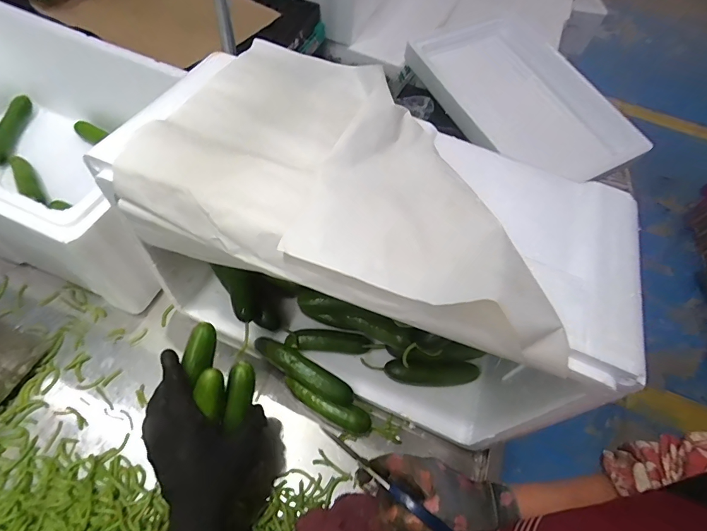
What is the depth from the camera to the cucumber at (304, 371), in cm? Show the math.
Edges: (255, 340), (351, 403)
Actual size across the view ≈ 14.9 cm
Size in pixels = √((351 − 255)² + (403 − 340)²) = 115 px
Focal length ≈ 380 px
Distance from the camera = focal length × actual size ÷ size in pixels = 380 × 14.9 ÷ 115 = 49.2 cm
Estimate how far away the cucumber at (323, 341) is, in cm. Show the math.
Edges: (285, 338), (372, 344)
Actual size across the view ≈ 11.7 cm
Size in pixels = √((372 − 285)² + (344 − 338)²) = 87 px
Distance from the camera = focal length × actual size ÷ size in pixels = 380 × 11.7 ÷ 87 = 51.1 cm
